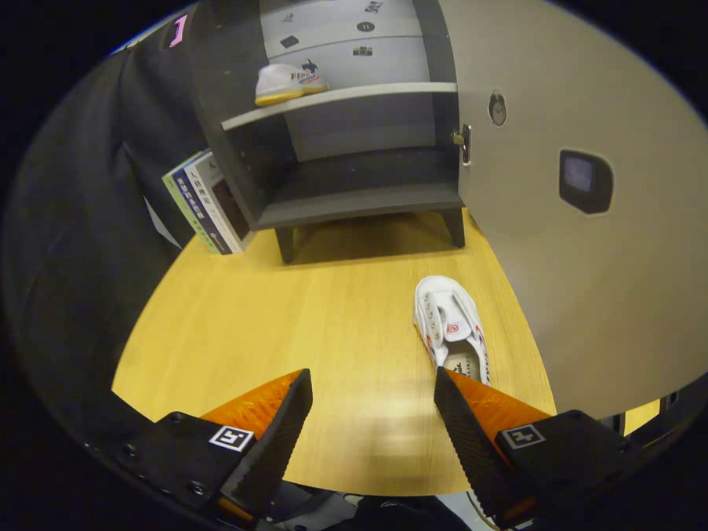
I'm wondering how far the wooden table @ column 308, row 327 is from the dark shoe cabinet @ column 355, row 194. About 26.1 centimeters
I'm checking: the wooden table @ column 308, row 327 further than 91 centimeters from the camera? No
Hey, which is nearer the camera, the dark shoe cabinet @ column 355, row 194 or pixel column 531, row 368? Pixel column 531, row 368
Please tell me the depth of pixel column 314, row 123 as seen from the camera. About 51.5 centimeters
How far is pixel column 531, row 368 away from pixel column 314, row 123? About 70.1 centimeters
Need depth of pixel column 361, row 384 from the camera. About 29.1 centimeters
